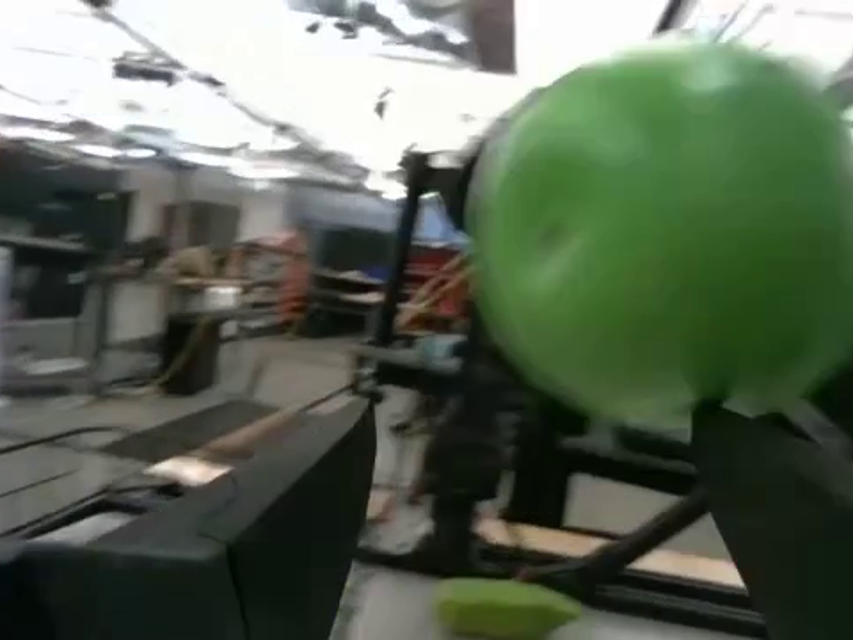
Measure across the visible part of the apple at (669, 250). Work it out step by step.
Physical size ≈ 6.7 cm
Opposite edges: (635, 47), (696, 405)
Apparent size = √((696 − 635)² + (405 − 47)²) = 363 px
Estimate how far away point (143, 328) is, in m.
3.720
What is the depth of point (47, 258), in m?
3.382
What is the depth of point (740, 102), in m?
0.096
